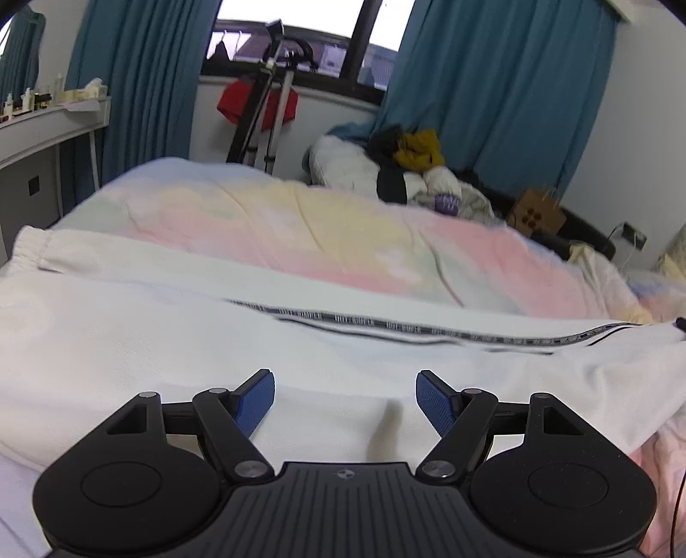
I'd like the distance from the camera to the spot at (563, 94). Approximately 4.5 ft
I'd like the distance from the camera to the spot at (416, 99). Approximately 4.8 ft
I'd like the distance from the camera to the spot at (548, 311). Approximately 1.9 ft
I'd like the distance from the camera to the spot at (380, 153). Approximately 4.5 ft
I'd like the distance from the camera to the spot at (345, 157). Approximately 4.3 ft
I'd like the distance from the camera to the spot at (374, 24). Approximately 4.6 ft
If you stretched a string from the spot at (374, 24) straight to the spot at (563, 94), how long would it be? Approximately 4.1 ft
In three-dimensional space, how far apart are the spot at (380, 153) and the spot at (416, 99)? Approximately 1.5 ft
